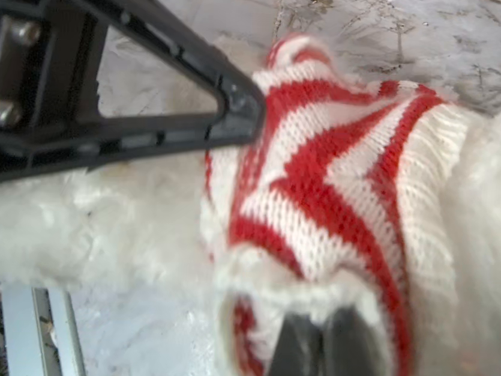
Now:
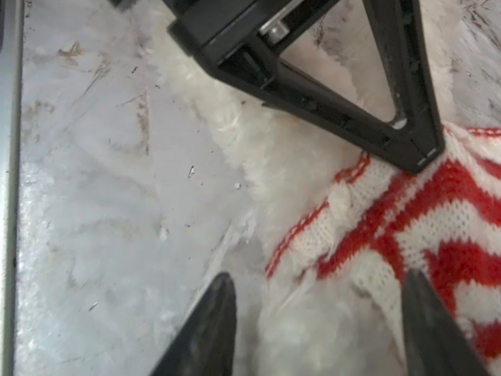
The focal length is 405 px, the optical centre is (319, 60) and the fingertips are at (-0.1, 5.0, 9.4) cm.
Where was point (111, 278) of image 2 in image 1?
[160, 375]
